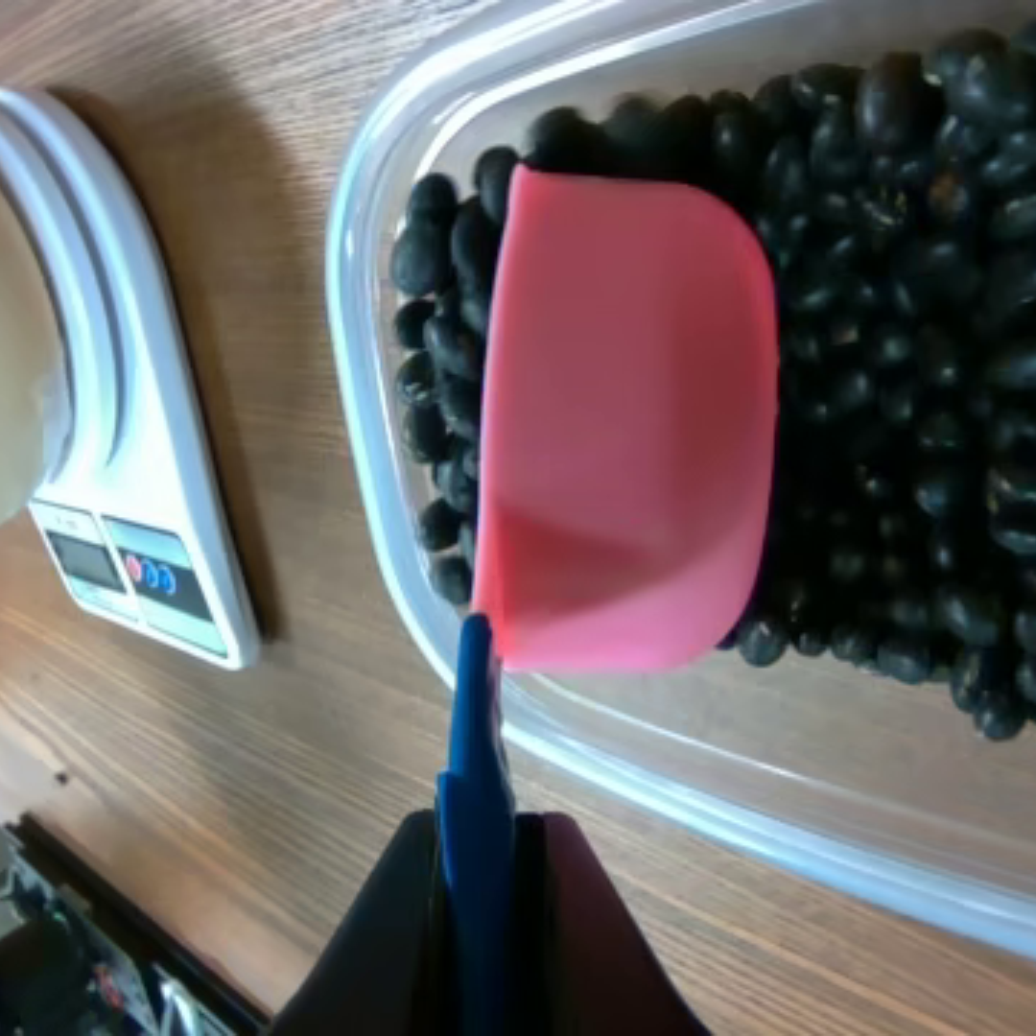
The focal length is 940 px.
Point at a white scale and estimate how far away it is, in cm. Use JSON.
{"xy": [122, 505], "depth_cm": 36.3}
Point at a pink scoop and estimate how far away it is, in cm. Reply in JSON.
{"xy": [634, 326], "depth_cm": 11.9}
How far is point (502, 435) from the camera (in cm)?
11.6
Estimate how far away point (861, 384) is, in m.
0.144
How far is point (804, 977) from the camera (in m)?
0.239
